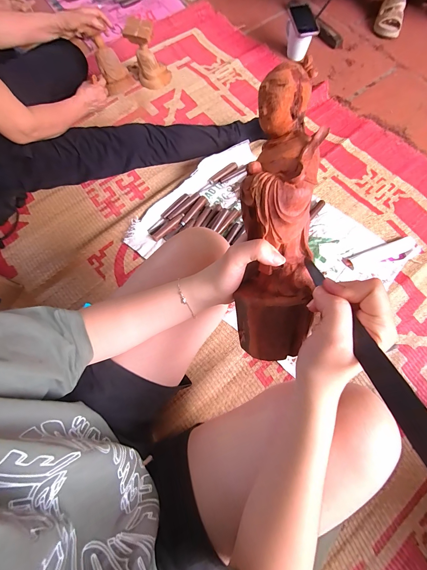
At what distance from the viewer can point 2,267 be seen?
0.73 m

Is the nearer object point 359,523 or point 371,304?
point 371,304

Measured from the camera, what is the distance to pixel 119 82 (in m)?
0.85

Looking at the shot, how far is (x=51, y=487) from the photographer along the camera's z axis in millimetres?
237

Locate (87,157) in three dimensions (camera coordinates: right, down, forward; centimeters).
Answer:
(-36.1, -36.7, 72.8)

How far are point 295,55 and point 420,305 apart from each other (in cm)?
98.7

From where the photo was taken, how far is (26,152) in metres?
0.67

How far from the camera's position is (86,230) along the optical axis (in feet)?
2.50

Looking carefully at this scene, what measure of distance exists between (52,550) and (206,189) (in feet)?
2.58

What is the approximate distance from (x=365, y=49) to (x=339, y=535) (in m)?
1.53

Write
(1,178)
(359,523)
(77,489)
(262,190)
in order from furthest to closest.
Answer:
(1,178)
(359,523)
(77,489)
(262,190)

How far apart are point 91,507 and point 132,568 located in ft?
0.22

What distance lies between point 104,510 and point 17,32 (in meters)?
1.10

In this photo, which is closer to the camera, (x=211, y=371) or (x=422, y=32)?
(x=211, y=371)

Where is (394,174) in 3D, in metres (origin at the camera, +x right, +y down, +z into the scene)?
(0.574, -0.349, 0.793)

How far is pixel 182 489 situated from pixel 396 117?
1228 millimetres

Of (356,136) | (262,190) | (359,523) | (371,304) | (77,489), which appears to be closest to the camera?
(371,304)

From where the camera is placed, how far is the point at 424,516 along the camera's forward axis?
1.747 feet

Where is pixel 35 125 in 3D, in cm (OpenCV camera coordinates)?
(-43.1, -38.7, 61.7)

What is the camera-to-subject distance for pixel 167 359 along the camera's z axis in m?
0.37

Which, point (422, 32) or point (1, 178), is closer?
point (1, 178)

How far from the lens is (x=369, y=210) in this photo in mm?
761

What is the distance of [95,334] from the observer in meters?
0.32
